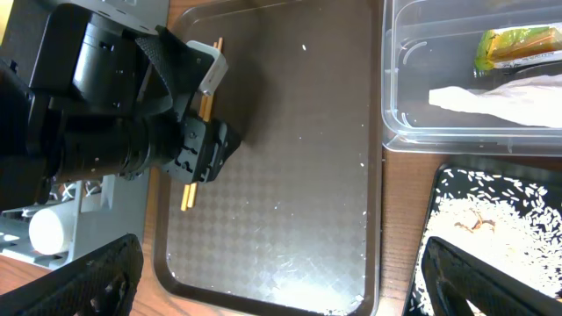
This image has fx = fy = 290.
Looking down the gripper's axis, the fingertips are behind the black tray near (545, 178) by 16 cm.
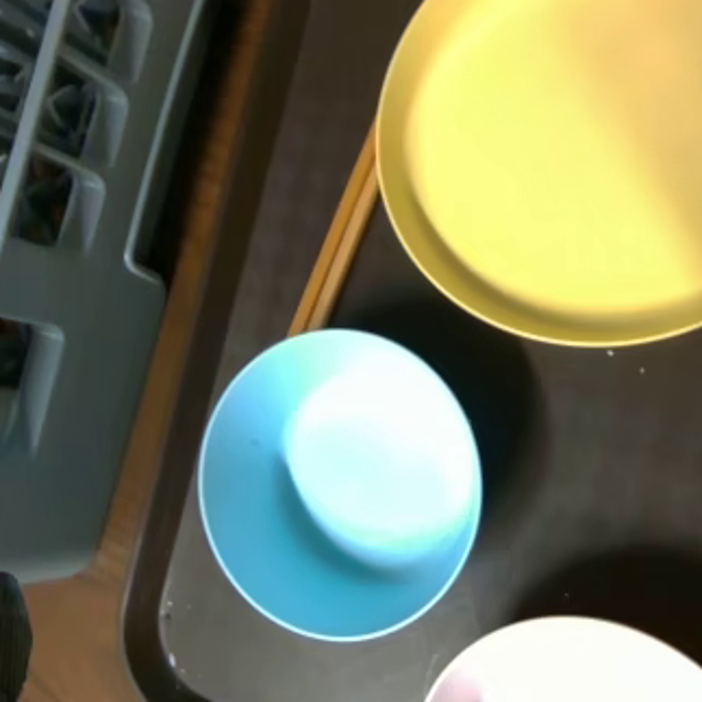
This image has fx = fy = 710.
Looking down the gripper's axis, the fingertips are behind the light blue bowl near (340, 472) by 20 cm.
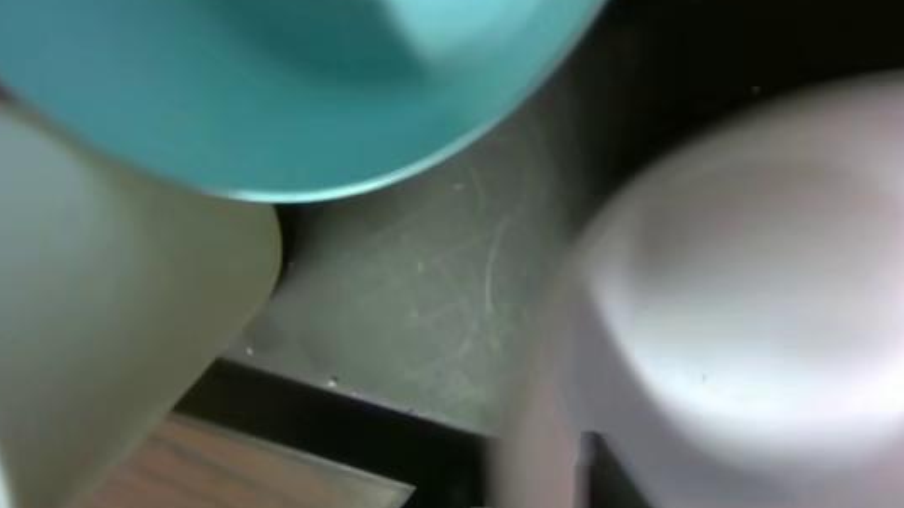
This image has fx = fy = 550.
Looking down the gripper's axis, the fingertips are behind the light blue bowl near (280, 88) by 5 cm.
